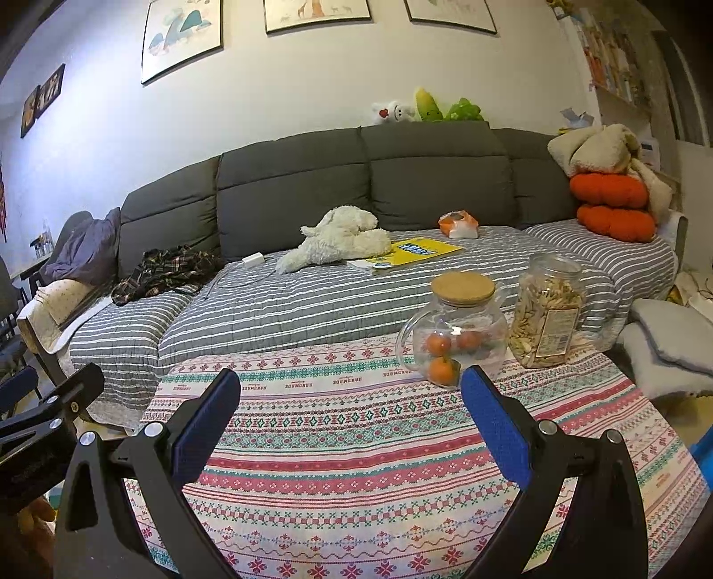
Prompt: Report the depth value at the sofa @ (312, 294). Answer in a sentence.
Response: It's roughly 0.519 m from the lens.

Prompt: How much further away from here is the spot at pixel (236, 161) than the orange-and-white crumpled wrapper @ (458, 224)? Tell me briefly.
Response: Around 0.175 m deeper.

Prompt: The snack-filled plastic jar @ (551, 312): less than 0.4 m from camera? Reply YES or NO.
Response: YES

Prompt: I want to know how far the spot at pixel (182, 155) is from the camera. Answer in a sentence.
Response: It's about 0.993 m away.

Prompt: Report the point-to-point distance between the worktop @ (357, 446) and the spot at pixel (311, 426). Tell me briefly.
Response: ~0.065 m

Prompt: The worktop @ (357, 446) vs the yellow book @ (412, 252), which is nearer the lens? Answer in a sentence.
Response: The worktop is closest.

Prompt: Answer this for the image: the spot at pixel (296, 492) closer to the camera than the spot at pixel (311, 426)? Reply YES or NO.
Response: YES

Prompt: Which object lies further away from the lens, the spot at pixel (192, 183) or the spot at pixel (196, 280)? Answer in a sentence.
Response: That would be the spot at pixel (192, 183).

